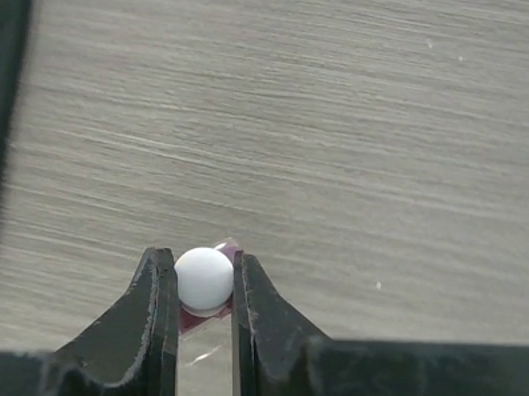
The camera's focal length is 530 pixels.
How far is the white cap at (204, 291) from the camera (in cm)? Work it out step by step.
Real size ≈ 1.7 cm
Opposite edges: (204, 247), (204, 316)
Size in pixels = 316 - 247 = 69 px
Distance = focal length × real size / size in pixels = 530 × 1.7 / 69 = 13.1 cm
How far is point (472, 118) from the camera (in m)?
0.322
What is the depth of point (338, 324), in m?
0.302
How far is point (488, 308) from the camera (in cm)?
30.1
